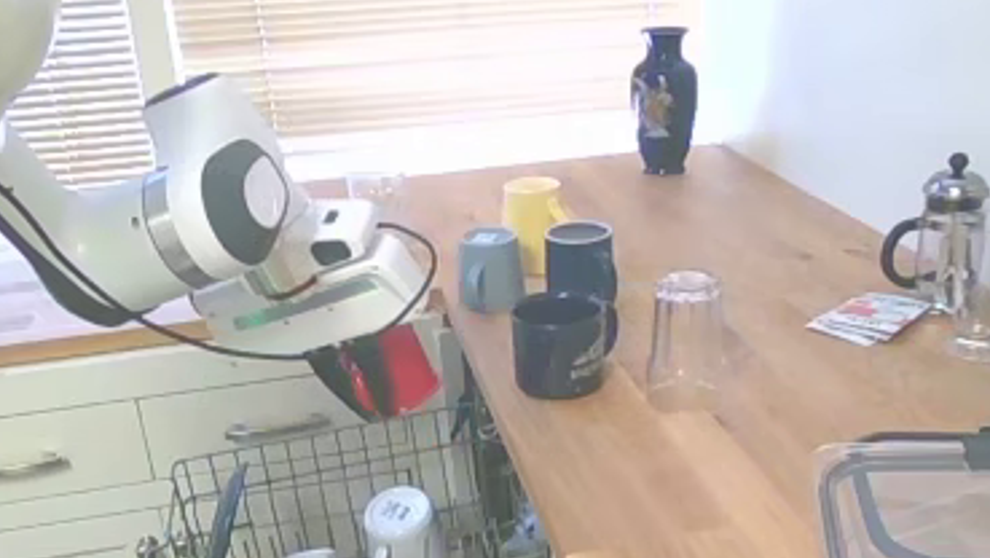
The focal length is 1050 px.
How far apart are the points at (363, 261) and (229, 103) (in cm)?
16.3
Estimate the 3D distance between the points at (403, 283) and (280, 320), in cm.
12.4
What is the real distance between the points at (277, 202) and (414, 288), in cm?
15.0
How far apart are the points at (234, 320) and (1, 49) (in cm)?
37.4
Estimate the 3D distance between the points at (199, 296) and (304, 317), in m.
0.100
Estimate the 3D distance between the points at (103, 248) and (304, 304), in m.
0.199
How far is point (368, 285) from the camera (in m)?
0.895
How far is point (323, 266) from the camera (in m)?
0.867
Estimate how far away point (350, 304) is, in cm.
90.6
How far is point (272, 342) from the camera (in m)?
0.939
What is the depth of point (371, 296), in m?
0.898
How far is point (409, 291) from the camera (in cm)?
88.9
